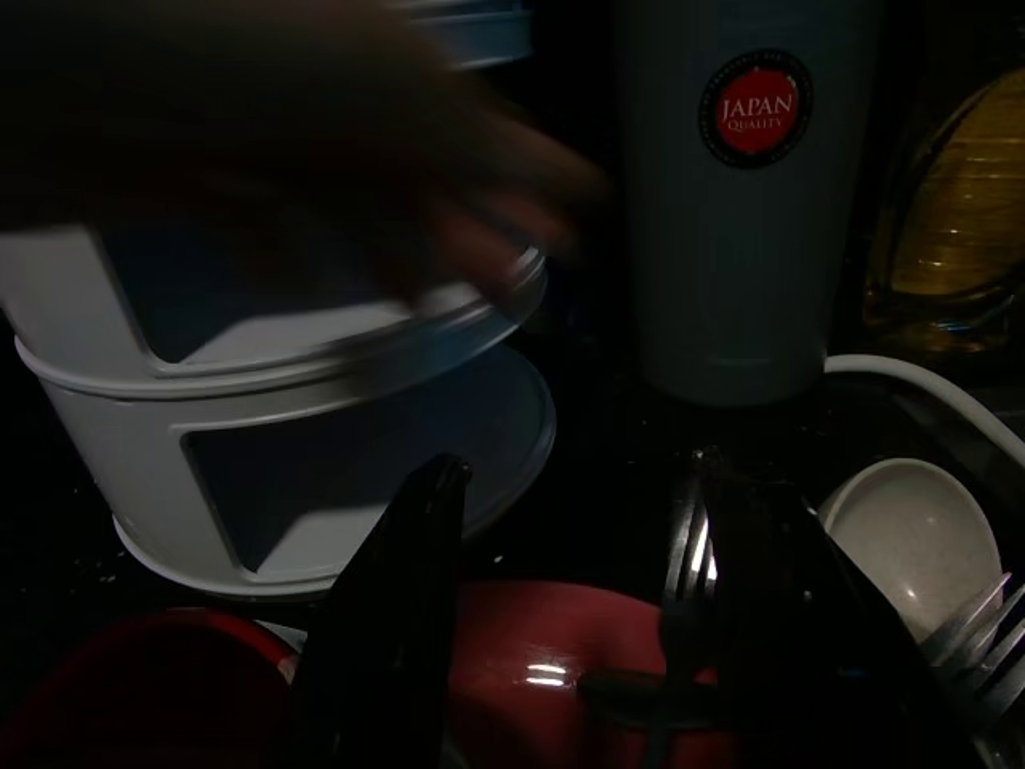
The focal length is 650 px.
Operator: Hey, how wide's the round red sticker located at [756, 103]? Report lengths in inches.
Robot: 1.7 inches
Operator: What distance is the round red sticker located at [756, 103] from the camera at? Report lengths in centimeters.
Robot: 26.8 centimeters
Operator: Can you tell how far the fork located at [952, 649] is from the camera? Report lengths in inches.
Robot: 8.1 inches
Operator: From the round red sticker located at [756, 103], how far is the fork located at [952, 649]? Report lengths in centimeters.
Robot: 21.3 centimeters
